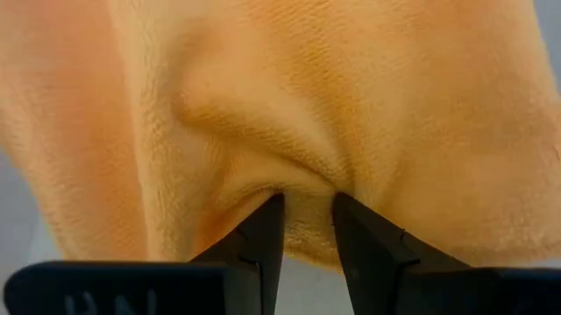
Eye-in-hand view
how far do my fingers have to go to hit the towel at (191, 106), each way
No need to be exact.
left 4 centimetres, up 4 centimetres and forward 0 centimetres

